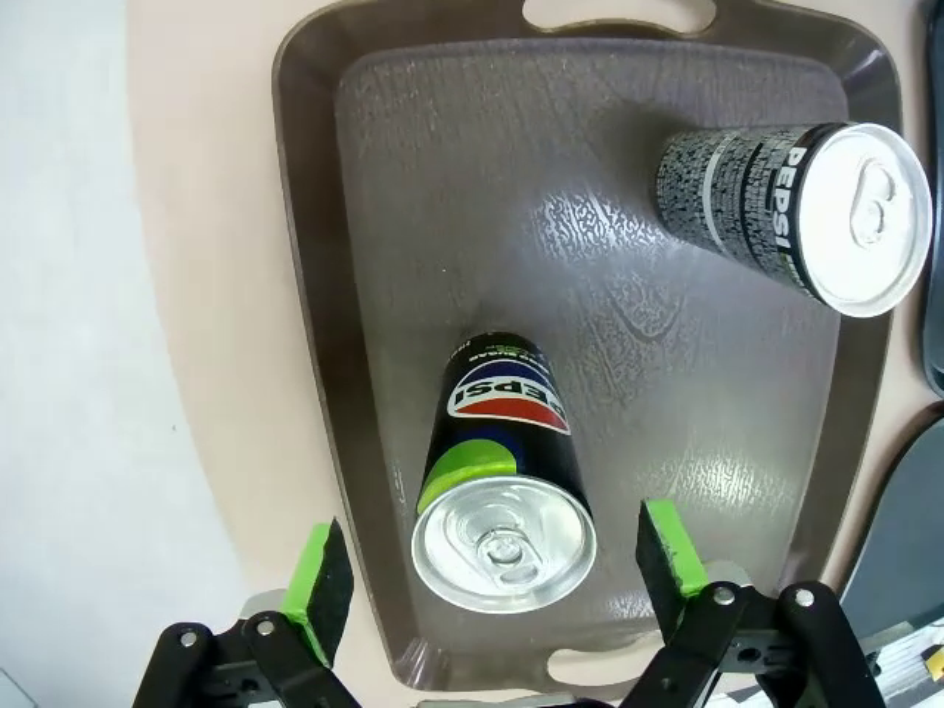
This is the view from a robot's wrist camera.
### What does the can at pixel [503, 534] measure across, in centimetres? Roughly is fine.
approximately 5 cm

